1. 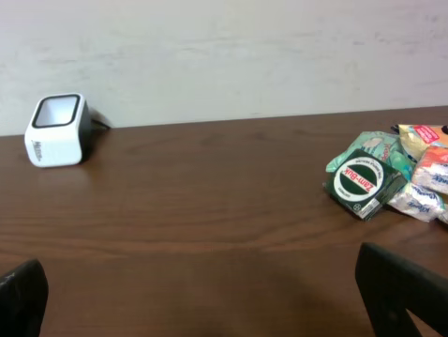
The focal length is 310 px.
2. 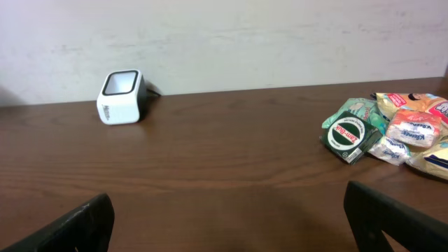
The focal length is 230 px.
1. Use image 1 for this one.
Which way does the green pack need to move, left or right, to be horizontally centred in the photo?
Left.
